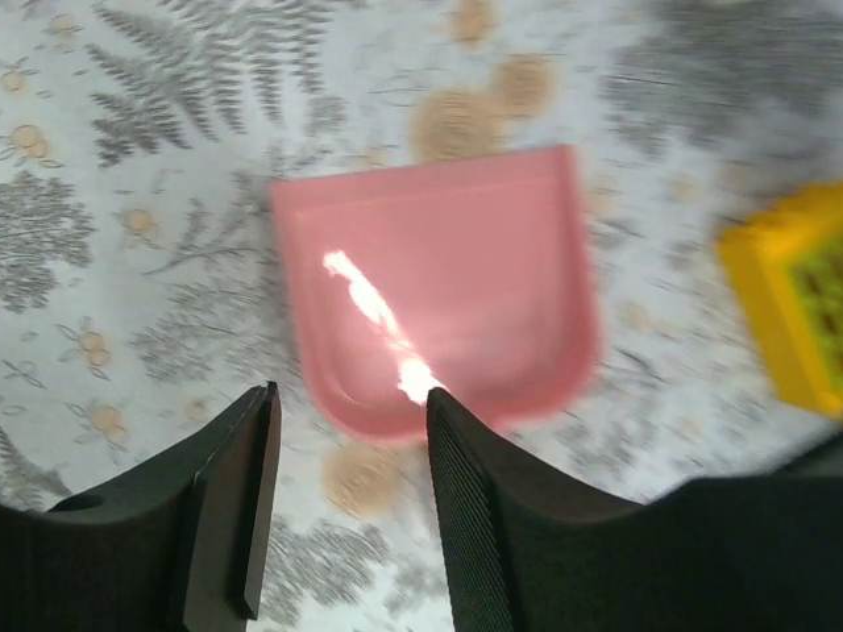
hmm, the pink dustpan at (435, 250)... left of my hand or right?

right

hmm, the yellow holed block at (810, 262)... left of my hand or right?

right

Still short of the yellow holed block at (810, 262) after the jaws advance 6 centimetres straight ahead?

Yes.

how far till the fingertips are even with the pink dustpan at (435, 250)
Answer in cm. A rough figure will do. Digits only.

12

